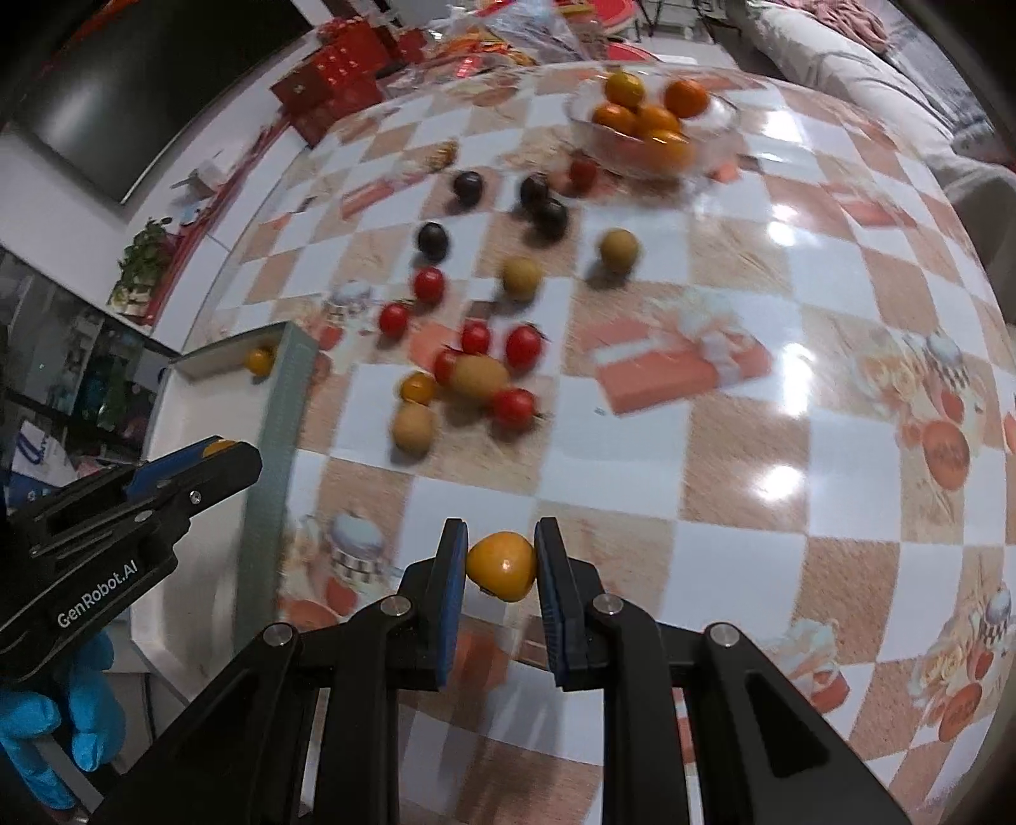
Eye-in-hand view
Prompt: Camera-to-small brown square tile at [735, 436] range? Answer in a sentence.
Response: The depth of the small brown square tile at [735, 436] is 0.16 metres.

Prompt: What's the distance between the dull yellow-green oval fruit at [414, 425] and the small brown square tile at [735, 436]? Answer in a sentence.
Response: The distance of the dull yellow-green oval fruit at [414, 425] from the small brown square tile at [735, 436] is about 0.16 metres.

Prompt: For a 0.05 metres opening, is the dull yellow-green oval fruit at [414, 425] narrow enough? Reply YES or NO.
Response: YES

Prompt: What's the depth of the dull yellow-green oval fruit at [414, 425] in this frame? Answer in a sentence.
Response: The photo places the dull yellow-green oval fruit at [414, 425] at a depth of 0.19 metres.

